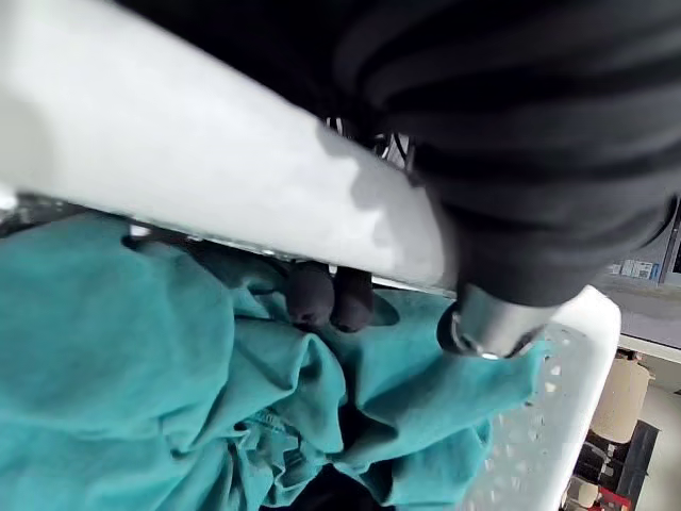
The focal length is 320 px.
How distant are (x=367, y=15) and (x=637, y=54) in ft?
0.11

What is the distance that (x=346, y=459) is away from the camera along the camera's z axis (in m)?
0.14

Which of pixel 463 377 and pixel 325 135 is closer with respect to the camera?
pixel 325 135

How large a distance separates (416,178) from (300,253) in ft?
0.10

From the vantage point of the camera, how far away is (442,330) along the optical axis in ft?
0.27

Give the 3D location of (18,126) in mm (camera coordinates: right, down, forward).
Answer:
(-43, -18, 41)

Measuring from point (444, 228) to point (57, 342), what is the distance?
10.2 centimetres

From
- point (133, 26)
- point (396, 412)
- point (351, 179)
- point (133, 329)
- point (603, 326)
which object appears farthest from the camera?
point (603, 326)

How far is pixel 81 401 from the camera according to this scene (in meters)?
0.08

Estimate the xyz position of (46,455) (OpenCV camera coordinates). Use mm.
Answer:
(-81, 50, 84)

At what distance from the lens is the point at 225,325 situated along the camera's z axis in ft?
0.35

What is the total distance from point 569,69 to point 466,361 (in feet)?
0.42

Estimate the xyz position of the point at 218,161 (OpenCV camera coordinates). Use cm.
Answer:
(-2.1, -1.7, 5.1)

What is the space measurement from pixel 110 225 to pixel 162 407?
56mm

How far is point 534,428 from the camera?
19.1 cm

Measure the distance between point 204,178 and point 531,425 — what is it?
22.2 centimetres

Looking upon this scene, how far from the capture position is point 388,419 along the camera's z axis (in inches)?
5.34

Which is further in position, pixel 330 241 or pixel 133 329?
pixel 133 329

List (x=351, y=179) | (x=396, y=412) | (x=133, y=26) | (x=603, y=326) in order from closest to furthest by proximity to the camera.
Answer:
1. (x=133, y=26)
2. (x=351, y=179)
3. (x=396, y=412)
4. (x=603, y=326)

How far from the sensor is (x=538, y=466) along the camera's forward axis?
7.45 inches

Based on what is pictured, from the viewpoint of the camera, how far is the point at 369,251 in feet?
0.24

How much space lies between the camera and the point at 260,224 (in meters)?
0.06

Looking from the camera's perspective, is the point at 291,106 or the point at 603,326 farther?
the point at 603,326
